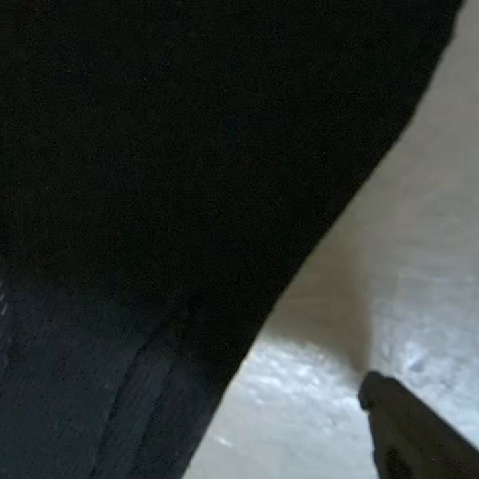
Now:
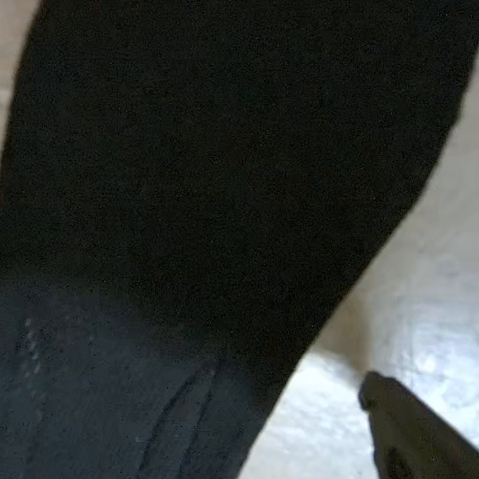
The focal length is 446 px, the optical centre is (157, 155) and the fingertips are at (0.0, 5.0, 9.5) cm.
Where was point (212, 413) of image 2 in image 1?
[186, 359]
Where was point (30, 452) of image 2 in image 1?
out of view
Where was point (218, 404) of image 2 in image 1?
[191, 350]
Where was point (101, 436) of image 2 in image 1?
[70, 383]
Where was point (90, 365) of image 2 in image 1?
[59, 308]
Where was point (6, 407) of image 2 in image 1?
out of view
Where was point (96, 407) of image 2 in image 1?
[65, 351]
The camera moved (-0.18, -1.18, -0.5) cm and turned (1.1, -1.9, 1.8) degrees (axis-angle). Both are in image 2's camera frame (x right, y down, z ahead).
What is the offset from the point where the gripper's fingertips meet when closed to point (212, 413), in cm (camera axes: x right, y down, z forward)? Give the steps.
Same point in image 1: (186, 359)
Lens distortion: small, but non-square pixels can throw off triangulation
Depth by eye ≈ 10.2 cm
Right of the camera ≈ 1.3 cm
Down from the camera ≈ 5.5 cm
Offset = (right, down, depth) - fingertips = (1.3, 5.5, 10.2) - (0.0, 5.0, 9.5) = (1.3, 0.5, 0.7) cm
Between the fingers? yes
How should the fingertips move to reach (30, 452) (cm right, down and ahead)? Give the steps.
Same point in image 1: out of view, so can't triangulate
Depth by eye ≈ 11.4 cm
Right of the camera ≈ -3.3 cm
Down from the camera ≈ 7.1 cm
Offset = (right, down, depth) - fingertips = (-3.3, 7.1, 11.4) - (0.0, 5.0, 9.5) = (-3.3, 2.1, 1.9) cm
Between the fingers? no
